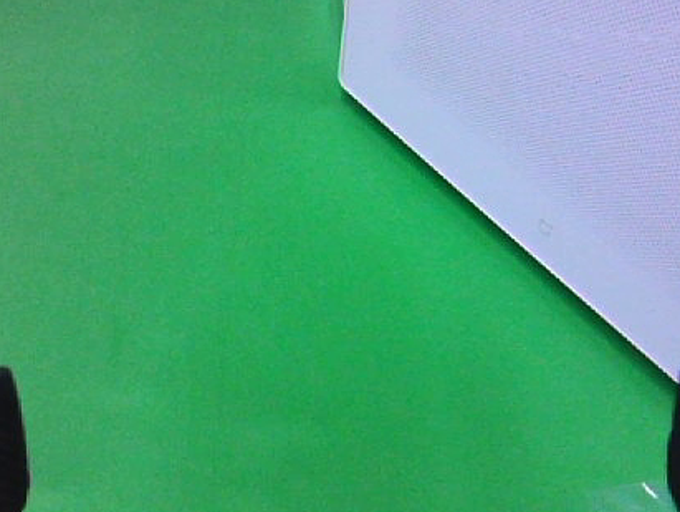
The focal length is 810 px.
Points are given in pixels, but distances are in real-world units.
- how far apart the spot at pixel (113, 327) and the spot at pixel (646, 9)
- ~28.4 centimeters
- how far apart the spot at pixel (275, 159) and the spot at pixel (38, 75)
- ~16.6 centimeters
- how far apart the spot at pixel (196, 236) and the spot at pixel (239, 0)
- ~21.8 centimeters
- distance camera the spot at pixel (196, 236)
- That's 44.7 centimeters.
